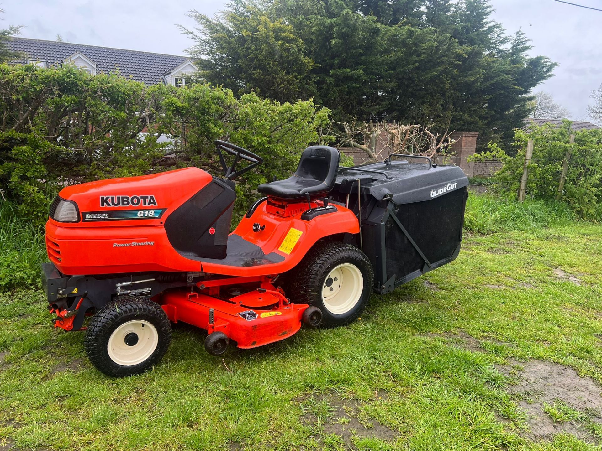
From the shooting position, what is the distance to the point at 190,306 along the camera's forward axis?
10.0 feet

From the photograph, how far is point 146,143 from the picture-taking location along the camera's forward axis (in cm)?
509

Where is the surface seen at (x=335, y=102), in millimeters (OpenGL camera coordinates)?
(1116, 3964, -13781)

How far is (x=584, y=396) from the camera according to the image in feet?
8.94

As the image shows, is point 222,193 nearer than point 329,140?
Yes

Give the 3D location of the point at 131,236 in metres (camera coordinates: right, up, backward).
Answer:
(-1.06, -0.07, -2.67)

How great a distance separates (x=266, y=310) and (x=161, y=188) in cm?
113

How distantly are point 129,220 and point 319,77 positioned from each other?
456 inches

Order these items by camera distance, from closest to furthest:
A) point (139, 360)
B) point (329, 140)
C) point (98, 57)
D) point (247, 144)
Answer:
point (139, 360) → point (247, 144) → point (329, 140) → point (98, 57)

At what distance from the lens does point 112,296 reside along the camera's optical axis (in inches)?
112

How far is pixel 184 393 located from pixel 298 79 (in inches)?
433

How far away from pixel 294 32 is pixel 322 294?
1110 cm

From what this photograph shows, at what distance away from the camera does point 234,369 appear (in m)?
2.92

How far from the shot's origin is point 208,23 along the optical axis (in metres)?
12.1

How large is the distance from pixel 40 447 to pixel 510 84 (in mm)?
19145

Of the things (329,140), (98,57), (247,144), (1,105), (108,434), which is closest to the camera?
(108,434)

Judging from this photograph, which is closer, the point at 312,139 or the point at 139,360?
the point at 139,360

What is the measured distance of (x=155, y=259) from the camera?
9.08ft

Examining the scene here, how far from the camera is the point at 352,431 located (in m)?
2.35

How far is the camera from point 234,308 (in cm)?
306

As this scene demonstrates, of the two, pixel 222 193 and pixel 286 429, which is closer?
pixel 286 429

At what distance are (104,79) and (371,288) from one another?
11.8 feet

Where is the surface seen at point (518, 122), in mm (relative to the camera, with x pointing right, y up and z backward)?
(9349, 4435, -18422)
